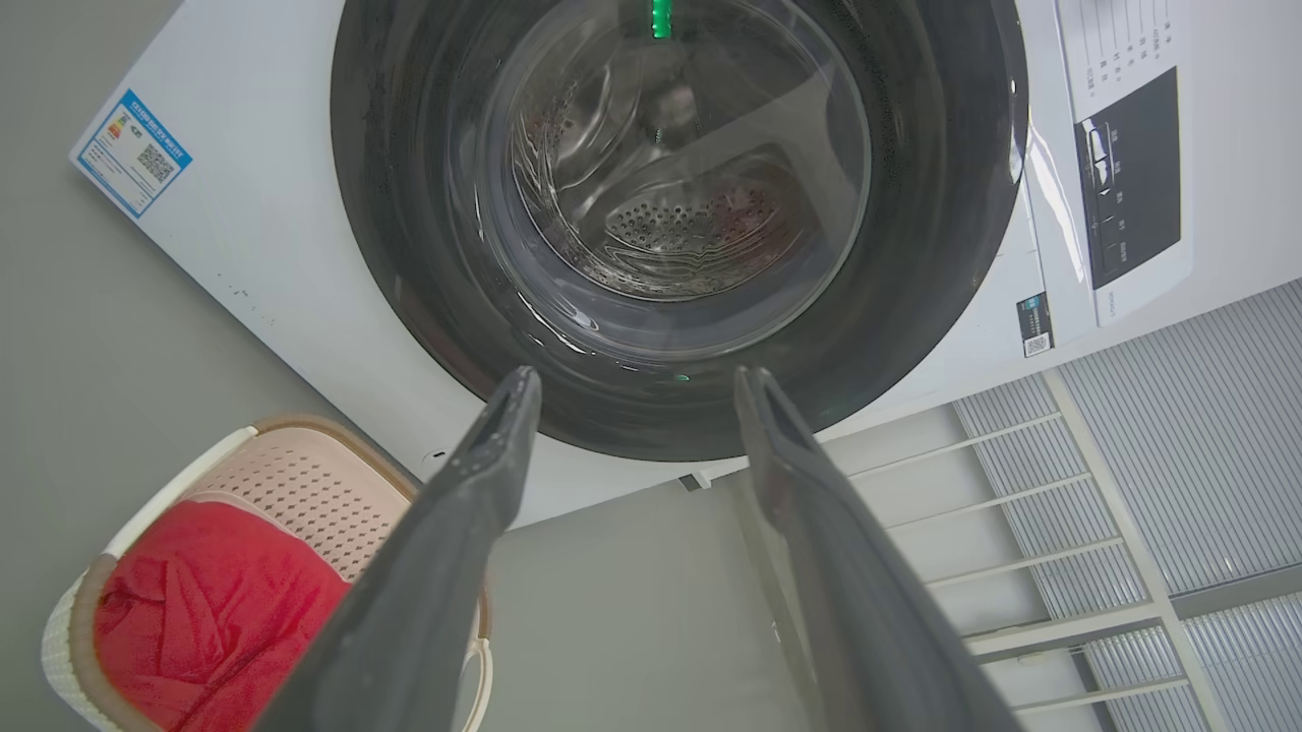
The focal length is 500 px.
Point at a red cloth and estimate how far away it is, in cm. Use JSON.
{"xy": [224, 593], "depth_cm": 40.1}
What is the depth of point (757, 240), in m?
0.463
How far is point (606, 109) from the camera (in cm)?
42.9
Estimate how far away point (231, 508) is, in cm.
45.5
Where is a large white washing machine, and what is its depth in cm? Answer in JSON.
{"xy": [635, 194], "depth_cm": 46.9}
